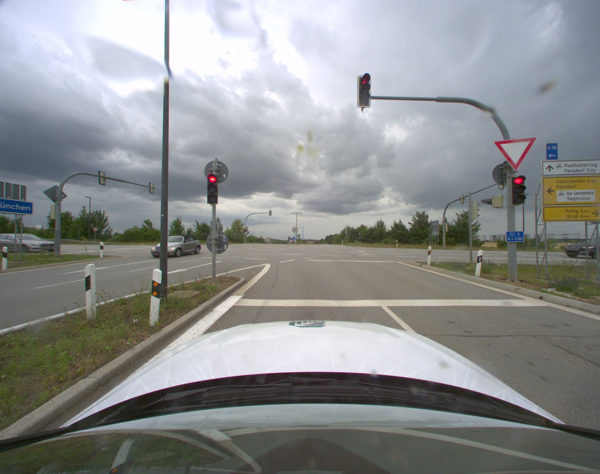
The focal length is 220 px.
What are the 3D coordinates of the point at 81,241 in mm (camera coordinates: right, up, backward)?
(-32568, -837, -32865)

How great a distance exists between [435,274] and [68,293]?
12.0 metres

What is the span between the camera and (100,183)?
56.5ft

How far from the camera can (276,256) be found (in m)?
16.2

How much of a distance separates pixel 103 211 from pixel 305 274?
1871 inches

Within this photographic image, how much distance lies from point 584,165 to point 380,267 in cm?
835

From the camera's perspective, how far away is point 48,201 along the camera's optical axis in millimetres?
13355

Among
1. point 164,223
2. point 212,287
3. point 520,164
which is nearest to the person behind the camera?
point 164,223

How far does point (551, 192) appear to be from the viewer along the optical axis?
8.47 m

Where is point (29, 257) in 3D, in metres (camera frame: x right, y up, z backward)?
(-16.86, -1.35, -13.79)

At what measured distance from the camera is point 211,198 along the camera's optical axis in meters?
6.88

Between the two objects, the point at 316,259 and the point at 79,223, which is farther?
the point at 79,223

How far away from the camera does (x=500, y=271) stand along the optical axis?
9312mm

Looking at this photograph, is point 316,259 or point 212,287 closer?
point 212,287

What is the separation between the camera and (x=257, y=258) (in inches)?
592

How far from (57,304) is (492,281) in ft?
38.2

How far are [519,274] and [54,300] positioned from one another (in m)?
14.8

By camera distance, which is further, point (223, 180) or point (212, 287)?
point (223, 180)

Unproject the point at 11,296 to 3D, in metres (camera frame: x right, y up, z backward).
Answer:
(-7.68, -1.57, -5.89)

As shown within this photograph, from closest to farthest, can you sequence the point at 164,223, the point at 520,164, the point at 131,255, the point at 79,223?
the point at 164,223
the point at 520,164
the point at 131,255
the point at 79,223

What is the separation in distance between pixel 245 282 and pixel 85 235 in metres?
47.6

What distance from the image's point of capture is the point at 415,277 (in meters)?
8.32

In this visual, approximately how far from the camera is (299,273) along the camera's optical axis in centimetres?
912
